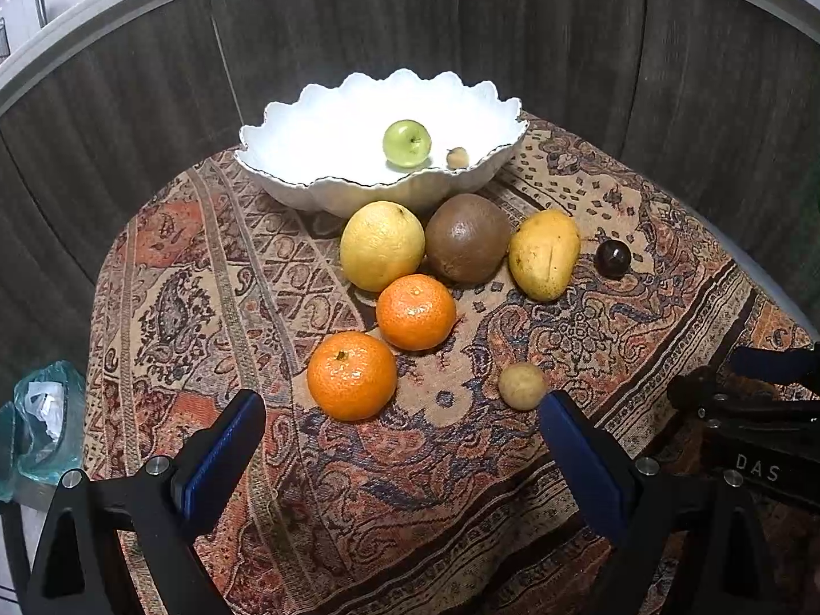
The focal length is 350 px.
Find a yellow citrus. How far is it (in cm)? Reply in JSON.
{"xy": [381, 246], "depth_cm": 20.7}
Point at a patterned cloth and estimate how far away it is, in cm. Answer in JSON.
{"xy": [347, 507], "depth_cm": 15.0}
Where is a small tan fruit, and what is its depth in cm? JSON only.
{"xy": [457, 158], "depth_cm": 31.1}
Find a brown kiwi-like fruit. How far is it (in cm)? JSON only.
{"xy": [466, 236], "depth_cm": 21.7}
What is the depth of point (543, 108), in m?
0.498
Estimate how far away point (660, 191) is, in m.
0.298
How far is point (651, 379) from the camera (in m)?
0.175
